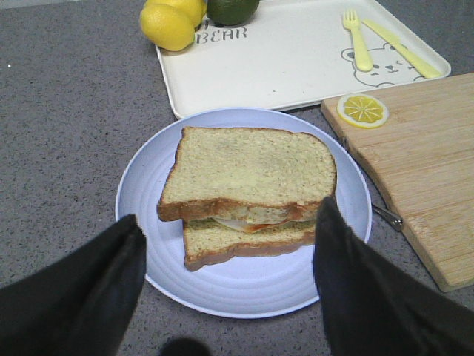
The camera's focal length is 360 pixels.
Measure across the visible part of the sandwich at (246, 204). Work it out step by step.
Actual size ≈ 12.0 cm
Edges: (246, 256), (247, 127)
Size in the image = √((247 - 246)² + (256 - 127)²) = 129 px
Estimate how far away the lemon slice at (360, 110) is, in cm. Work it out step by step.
Actual size ≈ 5.8 cm
Edges: (337, 110), (388, 110)
Size in the image = 388 - 337 = 51 px
Depth = focal length × actual size / size in the image = 360 × 5.8 / 51 = 40.9 cm
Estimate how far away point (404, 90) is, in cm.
45.0
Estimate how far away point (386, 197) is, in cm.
34.8
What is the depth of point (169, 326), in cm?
27.8
